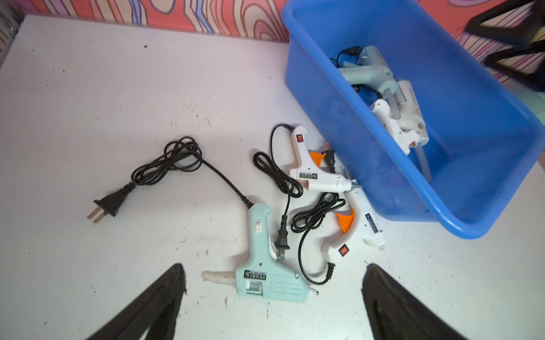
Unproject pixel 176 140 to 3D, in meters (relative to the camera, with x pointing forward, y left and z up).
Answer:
(0.311, 0.158, 0.040)

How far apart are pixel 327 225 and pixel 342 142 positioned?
0.13 metres

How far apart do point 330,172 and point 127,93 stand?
367 millimetres

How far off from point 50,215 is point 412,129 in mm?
568

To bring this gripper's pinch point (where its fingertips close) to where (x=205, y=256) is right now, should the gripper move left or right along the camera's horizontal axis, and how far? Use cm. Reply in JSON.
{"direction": "left", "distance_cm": 9.3}

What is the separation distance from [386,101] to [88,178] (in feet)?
1.63

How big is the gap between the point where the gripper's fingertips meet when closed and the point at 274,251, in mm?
196

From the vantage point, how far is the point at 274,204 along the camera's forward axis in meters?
0.31

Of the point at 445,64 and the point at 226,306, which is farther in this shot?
the point at 445,64

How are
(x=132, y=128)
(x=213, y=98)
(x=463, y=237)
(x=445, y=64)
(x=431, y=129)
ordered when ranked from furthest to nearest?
(x=431, y=129) → (x=445, y=64) → (x=213, y=98) → (x=132, y=128) → (x=463, y=237)

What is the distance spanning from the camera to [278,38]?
0.47 m

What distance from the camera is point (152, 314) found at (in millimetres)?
73

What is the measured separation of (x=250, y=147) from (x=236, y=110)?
7.7 cm

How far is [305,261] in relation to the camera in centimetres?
28.4

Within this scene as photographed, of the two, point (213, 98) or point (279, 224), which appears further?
point (213, 98)

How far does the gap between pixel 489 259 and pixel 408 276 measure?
183 millimetres

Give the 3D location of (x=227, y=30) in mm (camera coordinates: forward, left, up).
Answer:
(441, 106, 296)

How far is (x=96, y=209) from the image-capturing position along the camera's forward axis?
0.829ft

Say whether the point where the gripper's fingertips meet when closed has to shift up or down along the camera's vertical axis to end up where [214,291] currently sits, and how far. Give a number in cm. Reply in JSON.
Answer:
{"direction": "down", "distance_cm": 10.1}

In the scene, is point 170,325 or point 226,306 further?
point 226,306

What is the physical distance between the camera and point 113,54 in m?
0.35

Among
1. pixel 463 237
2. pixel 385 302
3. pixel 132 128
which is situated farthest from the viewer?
pixel 132 128

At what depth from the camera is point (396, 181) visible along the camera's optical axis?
261mm

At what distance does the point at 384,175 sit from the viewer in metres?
0.28

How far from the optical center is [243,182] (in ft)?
1.01

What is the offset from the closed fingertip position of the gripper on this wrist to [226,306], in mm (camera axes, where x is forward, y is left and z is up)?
(148, 60, -117)

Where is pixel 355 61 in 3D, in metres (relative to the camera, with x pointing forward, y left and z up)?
(0.469, -0.201, 0.243)
